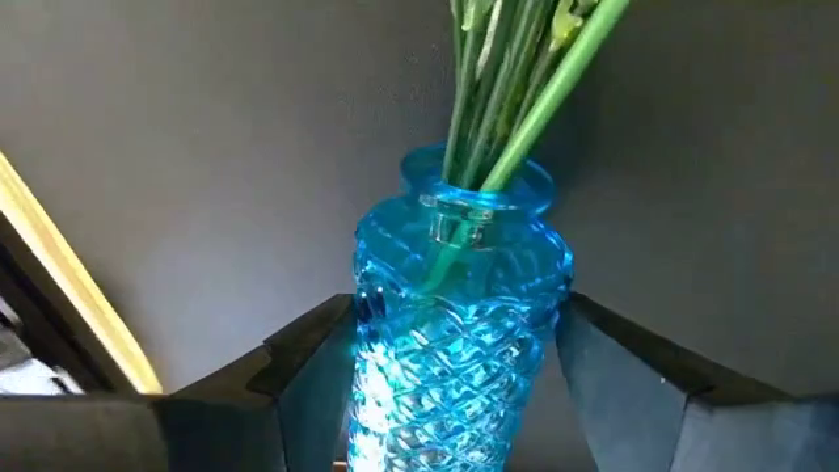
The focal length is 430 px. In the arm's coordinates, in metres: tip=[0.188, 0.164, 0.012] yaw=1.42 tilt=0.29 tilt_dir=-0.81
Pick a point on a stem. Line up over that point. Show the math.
Stem: pixel (507, 161)
Where the gripper would land: (461, 313)
Offset right in the picture ≈ 0.007 m
Offset up in the picture ≈ 0.046 m
Picture right, in the arm's axes = (cos(yaw), sin(yaw)) = (cos(1.42), sin(1.42)) = (0.150, 0.989)
Picture up, in the arm's axes = (-sin(yaw), cos(yaw)) = (-0.989, 0.150)
Move = offset right · picture right + offset up · picture up = 0.007 · (0.150, 0.989) + 0.046 · (-0.989, 0.150) = (-0.044, 0.014) m
Goal = tip + move = (0.188, 0.164) + (-0.044, 0.014) = (0.144, 0.178) m
Length of the move = √((-0.044)² + 0.014²) = 0.046 m
Lined up already (within 0.02 m)? 0.046 ≥ 0.02, so no
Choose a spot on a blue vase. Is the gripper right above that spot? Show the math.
Blue vase: pixel (464, 262)
Where the gripper would land: (461, 313)
Offset right in the picture ≈ 0.001 m
Offset up in the picture ≈ 0.027 m
Picture right, in the arm's axes = (cos(yaw), sin(yaw)) = (cos(1.42), sin(1.42)) = (0.150, 0.989)
Picture up, in the arm's axes = (-sin(yaw), cos(yaw)) = (-0.989, 0.150)
Move = offset right · picture right + offset up · picture up = 0.001 · (0.150, 0.989) + 0.027 · (-0.989, 0.150) = (-0.027, 0.005) m
Goal = tip + move = (0.188, 0.164) + (-0.027, 0.005) = (0.161, 0.169) m
Length of the move = √((-0.027)² + 0.005²) = 0.027 m
Lined up (within 0.02 m)? 0.027 ≥ 0.02, so no
